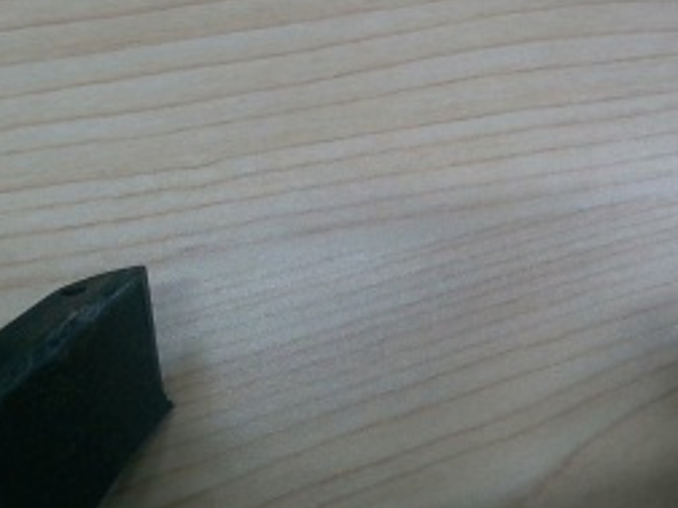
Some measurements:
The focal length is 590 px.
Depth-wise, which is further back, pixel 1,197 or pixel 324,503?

Pixel 1,197.

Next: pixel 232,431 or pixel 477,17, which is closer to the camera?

Pixel 232,431.

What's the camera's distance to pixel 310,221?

11.2 centimetres.

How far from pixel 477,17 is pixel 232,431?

10.4 centimetres.

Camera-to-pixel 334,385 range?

9.8 centimetres.

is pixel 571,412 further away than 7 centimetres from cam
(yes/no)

Yes.

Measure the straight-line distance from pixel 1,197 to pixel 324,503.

8.5 centimetres.

